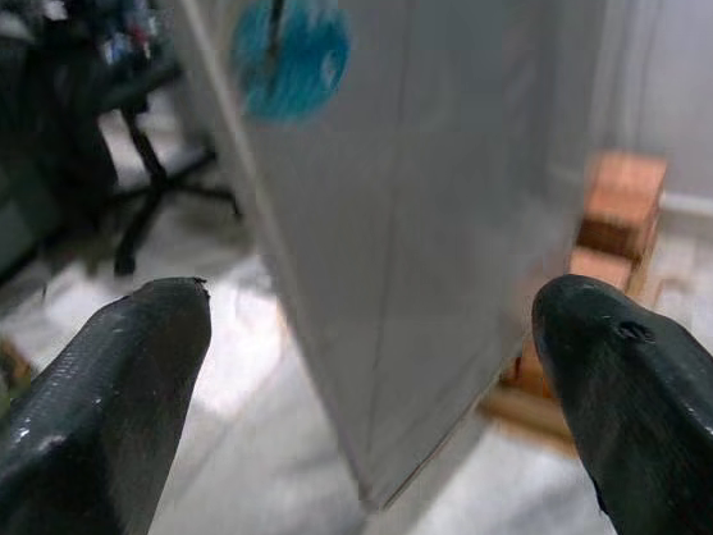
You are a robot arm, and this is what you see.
Q: Please tell me the depth of the spot at pixel x=631, y=220 as seen from the camera. A rough figure will do.
A: Approx. 85 centimeters.
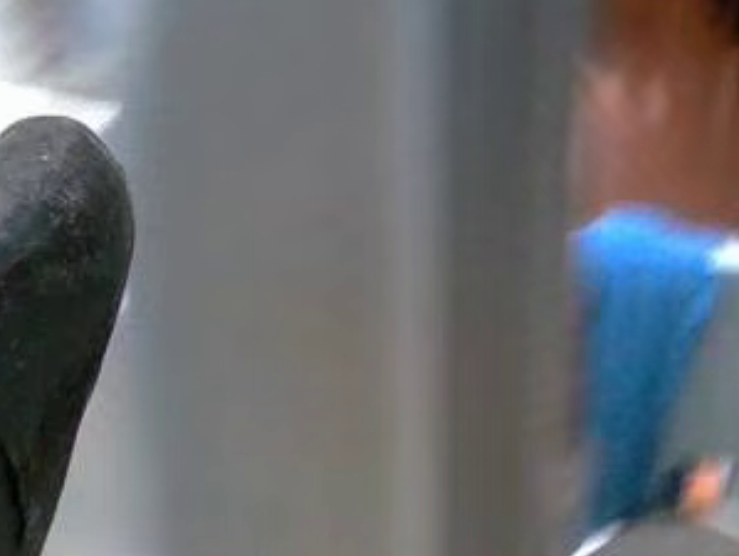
Q: Please tell me the depth of the spot at pixel x=1, y=327 as seen from the camera. A rough figure will do.
A: Approx. 7 centimeters.
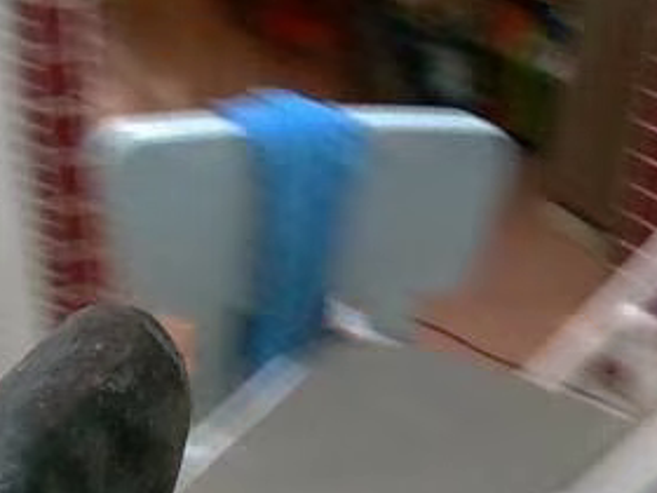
Q: Please tell me the depth of the spot at pixel x=554, y=426 as seen from the camera. A rough figure will do.
A: Approx. 89 centimeters.
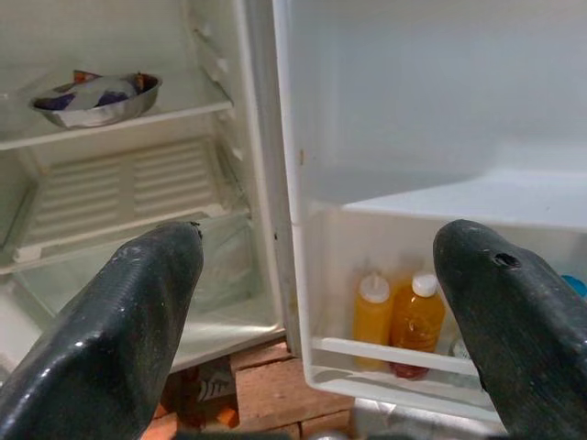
Q: Please tell me the depth of the spot at pixel x=142, y=247 as seen from the camera. A rough figure will do.
A: Approx. 7 centimeters.
